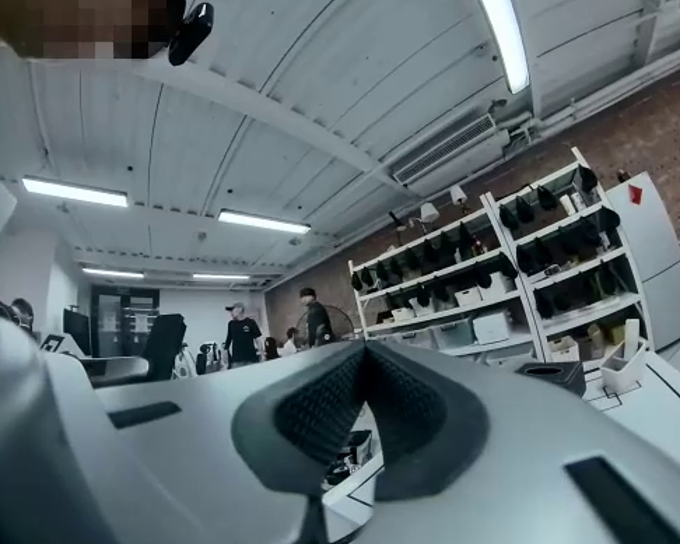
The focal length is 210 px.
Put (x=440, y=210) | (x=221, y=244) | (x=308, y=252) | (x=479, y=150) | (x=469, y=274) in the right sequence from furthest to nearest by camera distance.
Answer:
(x=308, y=252) → (x=221, y=244) → (x=440, y=210) → (x=469, y=274) → (x=479, y=150)

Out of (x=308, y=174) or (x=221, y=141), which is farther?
(x=308, y=174)

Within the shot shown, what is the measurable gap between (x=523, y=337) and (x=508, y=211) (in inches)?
48.91

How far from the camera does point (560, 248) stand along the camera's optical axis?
4.667 ft

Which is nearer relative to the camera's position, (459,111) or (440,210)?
(459,111)

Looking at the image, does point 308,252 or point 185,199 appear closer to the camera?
point 185,199

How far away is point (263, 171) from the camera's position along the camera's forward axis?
93.92 inches

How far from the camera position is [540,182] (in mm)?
1389

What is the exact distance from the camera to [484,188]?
2.373m

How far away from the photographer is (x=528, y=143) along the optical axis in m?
1.733

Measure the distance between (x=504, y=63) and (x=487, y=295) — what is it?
2098mm

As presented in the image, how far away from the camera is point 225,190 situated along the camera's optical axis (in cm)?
260.5

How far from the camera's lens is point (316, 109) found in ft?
5.430

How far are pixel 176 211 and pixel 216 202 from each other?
685 mm

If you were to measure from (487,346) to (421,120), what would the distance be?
255.1 cm

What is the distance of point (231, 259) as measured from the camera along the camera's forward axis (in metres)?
5.168

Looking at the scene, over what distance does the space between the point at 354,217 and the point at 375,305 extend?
175.4 centimetres

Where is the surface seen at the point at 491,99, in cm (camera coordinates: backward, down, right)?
(-151.7, -187.8, 165.6)

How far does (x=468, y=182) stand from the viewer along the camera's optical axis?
8.325 ft

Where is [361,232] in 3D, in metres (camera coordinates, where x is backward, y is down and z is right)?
(-4.033, -0.757, 0.415)

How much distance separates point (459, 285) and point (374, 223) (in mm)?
1920

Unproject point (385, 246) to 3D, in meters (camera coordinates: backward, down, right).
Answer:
(-3.707, -0.445, 0.811)

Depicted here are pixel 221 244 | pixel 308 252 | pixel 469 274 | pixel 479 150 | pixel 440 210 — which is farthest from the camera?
pixel 308 252
